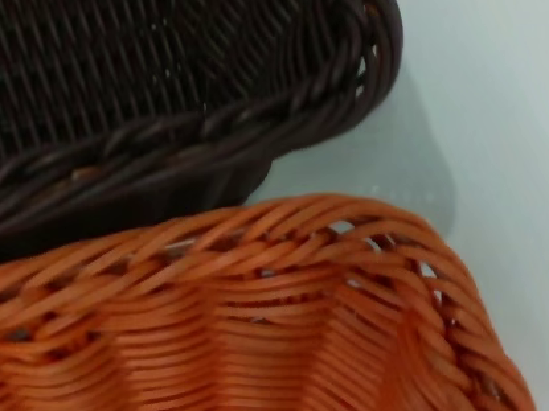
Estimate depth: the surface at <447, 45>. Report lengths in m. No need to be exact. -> That's 0.30 m.
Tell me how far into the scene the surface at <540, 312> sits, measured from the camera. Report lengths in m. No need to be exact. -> 0.27 m or so.
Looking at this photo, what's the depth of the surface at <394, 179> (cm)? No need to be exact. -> Maybe 29 cm.
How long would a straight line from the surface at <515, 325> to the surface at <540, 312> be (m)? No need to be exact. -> They're about 0.01 m apart.
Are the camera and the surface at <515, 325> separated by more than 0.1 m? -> Yes.
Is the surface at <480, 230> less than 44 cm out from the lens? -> Yes.
